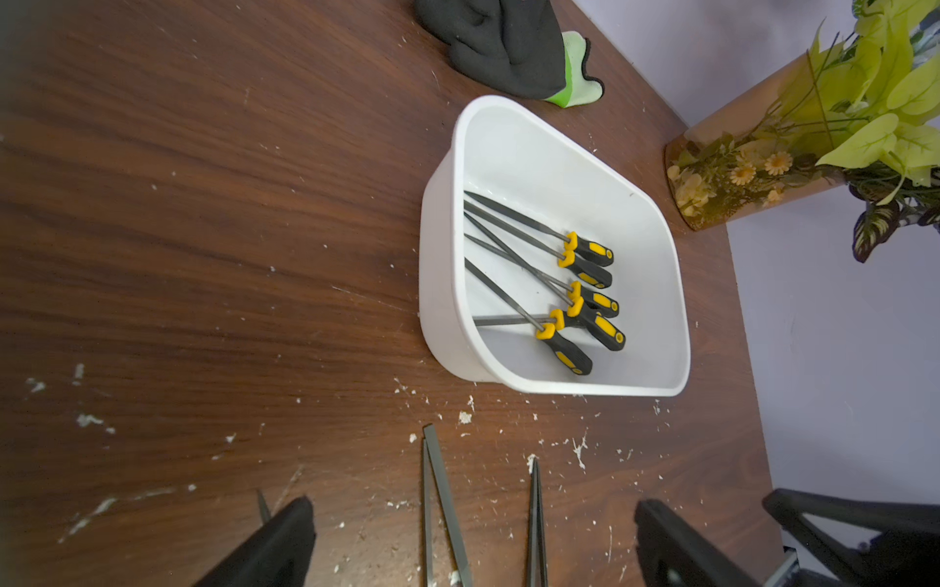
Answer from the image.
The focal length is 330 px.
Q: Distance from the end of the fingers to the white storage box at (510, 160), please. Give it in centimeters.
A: about 21 cm
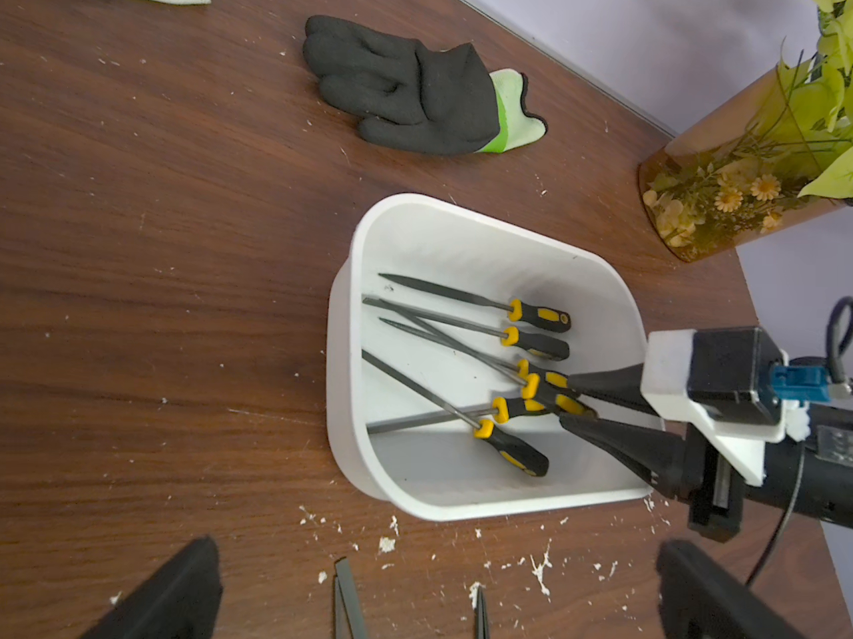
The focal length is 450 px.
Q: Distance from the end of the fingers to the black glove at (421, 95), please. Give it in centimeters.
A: about 34 cm
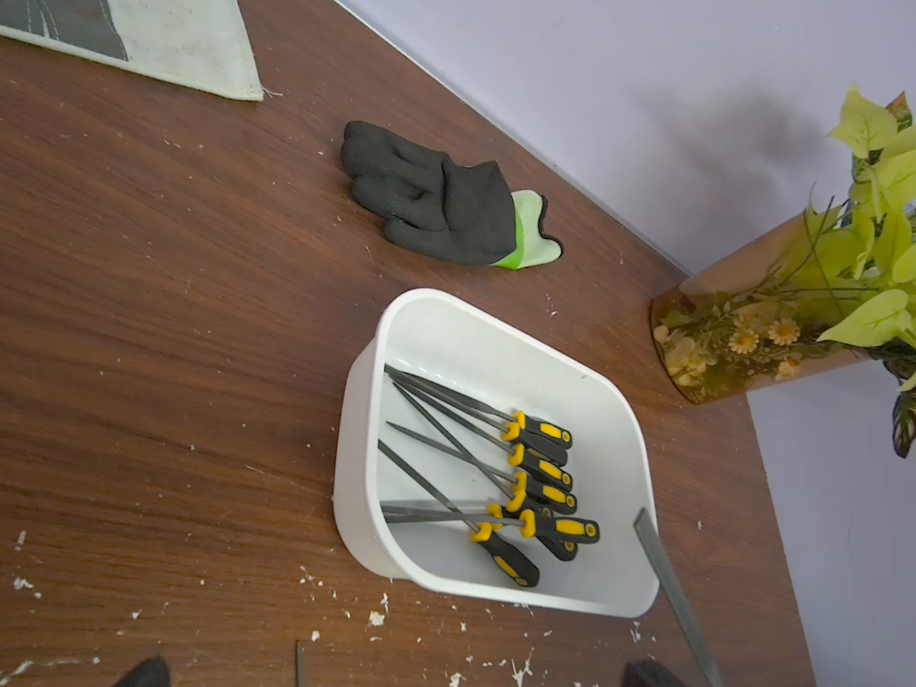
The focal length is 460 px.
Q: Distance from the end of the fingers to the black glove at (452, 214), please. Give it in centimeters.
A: about 36 cm
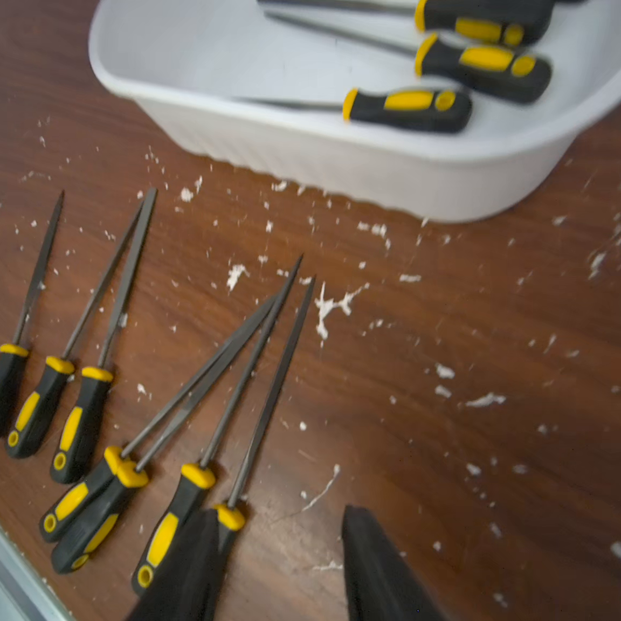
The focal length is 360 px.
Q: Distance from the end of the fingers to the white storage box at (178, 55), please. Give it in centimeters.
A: about 27 cm
